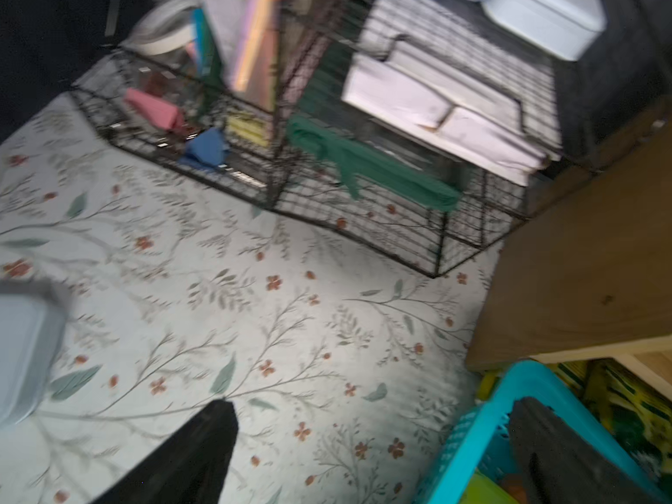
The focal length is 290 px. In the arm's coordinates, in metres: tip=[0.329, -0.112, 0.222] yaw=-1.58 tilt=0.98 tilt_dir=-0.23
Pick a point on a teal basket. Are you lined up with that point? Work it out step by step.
Teal basket: pixel (478, 447)
Going straight down, the gripper lands at: (301, 409)
Error right in the picture ≈ 0.106 m
Error up in the picture ≈ -0.021 m
Picture right, in the arm's axes = (cos(yaw), sin(yaw)) = (cos(-1.58), sin(-1.58)) = (-0.009, -1.000)
Picture up, in the arm's axes = (-sin(yaw), cos(yaw)) = (1.000, -0.009)
Move = error right × picture right + error up × picture up = 0.106 × (-0.009, -1.000) + (-0.021) × (1.000, -0.009) = (-0.022, -0.106) m
Goal = tip + move = (0.329, -0.112) + (-0.022, -0.106) = (0.307, -0.218) m
Distance to move = √((-0.022)² + (-0.106)²) = 0.108 m
Lined up (within 0.02 m)? 0.108 ≥ 0.02, so no
